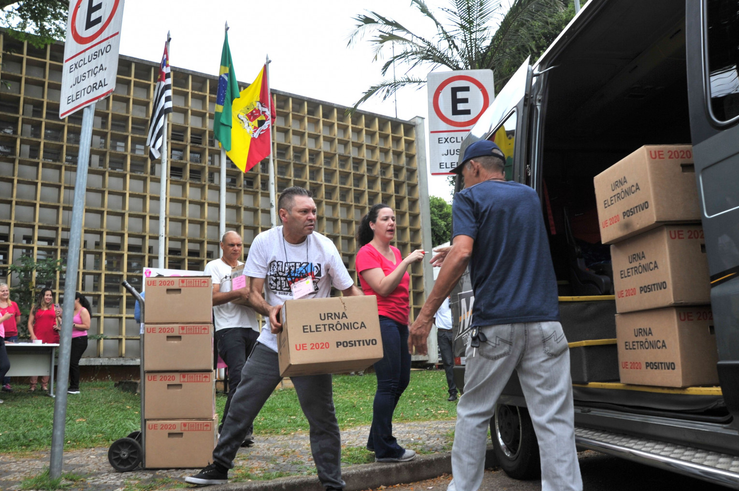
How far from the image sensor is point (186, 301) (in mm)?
4426

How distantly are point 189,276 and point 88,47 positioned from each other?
5.44 feet

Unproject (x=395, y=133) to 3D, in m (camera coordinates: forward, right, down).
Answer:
(17.56, 0.71, -3.06)

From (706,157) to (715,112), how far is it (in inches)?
6.8

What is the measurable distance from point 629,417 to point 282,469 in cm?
230

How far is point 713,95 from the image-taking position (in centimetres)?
249

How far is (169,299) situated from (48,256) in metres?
9.21

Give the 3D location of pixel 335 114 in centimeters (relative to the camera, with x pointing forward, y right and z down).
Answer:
(1655, -89, -340)

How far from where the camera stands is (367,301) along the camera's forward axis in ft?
11.0

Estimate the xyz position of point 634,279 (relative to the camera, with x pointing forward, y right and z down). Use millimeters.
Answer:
(3189, 1310, 168)

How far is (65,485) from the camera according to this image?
3757mm

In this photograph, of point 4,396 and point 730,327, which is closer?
point 730,327

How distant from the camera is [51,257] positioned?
12210mm

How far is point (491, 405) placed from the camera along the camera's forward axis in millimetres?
2906

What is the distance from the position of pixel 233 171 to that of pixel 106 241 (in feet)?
11.4

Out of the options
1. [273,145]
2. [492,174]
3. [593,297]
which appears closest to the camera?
[492,174]

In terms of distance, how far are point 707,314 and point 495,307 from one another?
0.95 m

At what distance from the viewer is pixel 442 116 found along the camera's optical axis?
243 inches

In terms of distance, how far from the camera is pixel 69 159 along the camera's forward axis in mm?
12772

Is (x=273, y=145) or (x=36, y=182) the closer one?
(x=36, y=182)

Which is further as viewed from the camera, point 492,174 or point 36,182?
point 36,182

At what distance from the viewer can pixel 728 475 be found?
217 centimetres

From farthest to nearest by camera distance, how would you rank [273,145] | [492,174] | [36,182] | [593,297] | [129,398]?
1. [273,145]
2. [36,182]
3. [129,398]
4. [593,297]
5. [492,174]
